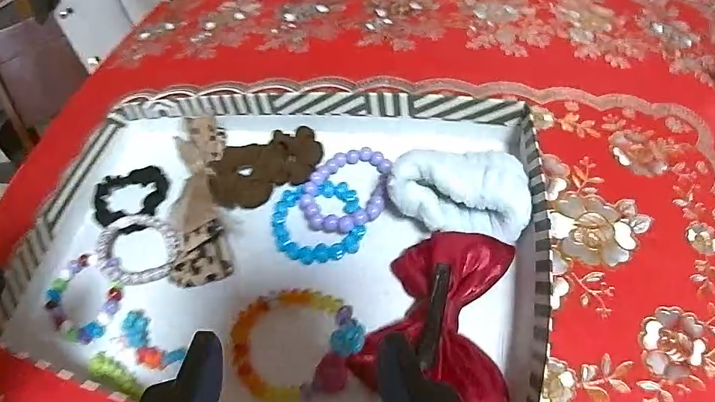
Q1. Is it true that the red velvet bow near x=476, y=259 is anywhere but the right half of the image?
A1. no

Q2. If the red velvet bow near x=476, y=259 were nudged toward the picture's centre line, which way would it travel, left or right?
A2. left

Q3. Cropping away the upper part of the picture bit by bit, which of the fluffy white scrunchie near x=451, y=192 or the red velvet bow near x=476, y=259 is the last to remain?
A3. the red velvet bow

